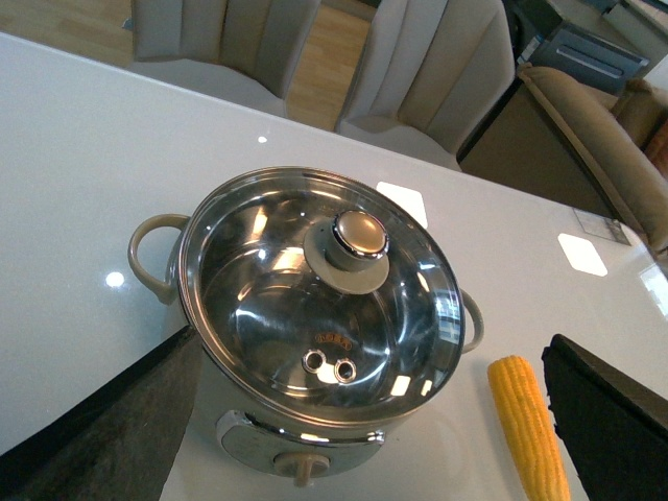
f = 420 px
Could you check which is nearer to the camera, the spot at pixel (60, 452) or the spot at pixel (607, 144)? The spot at pixel (60, 452)
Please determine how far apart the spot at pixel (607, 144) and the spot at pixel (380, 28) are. 87.3 cm
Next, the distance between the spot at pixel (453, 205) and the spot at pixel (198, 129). 43.6 cm
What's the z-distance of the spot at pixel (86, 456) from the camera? 6.1 cm
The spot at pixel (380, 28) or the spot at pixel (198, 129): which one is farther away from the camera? The spot at pixel (380, 28)
